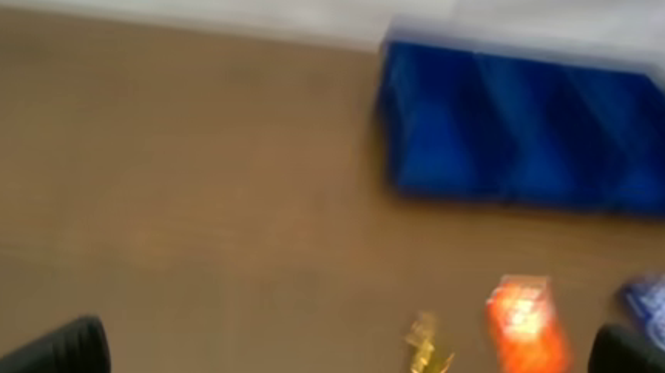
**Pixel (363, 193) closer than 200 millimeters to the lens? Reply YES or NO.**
NO

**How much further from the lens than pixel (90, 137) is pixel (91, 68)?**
approx. 70 millimeters

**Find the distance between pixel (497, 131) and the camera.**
approx. 422 millimeters

